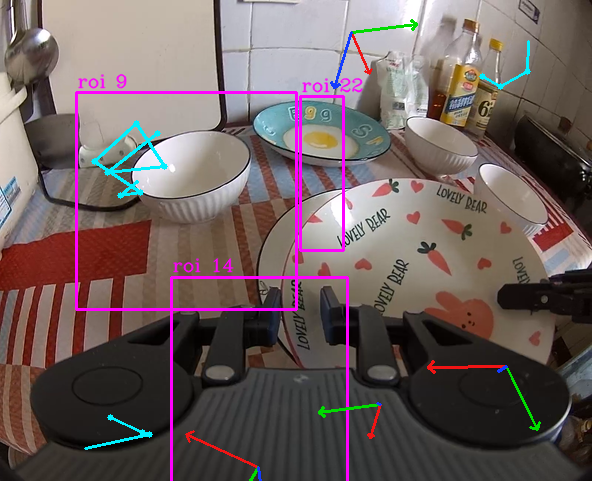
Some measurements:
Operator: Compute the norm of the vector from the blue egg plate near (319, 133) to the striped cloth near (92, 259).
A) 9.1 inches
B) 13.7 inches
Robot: B)
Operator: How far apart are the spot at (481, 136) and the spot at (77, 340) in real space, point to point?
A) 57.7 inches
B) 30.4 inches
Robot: B)
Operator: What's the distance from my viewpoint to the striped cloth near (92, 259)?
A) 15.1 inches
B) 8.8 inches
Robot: B)
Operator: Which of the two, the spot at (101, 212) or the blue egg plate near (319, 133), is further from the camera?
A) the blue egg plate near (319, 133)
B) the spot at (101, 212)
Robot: A)
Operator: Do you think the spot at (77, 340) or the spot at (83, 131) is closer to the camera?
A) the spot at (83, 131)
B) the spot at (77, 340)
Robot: B)
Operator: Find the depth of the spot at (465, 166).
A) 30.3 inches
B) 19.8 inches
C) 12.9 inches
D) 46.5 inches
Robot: C)
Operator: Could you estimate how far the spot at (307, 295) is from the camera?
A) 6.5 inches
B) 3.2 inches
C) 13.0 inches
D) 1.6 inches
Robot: A)
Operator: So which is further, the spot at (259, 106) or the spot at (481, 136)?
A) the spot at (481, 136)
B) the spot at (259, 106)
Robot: A)
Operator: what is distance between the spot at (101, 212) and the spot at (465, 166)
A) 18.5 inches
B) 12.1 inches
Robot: A)
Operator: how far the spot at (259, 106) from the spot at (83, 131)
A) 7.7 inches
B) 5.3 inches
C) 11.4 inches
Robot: C)
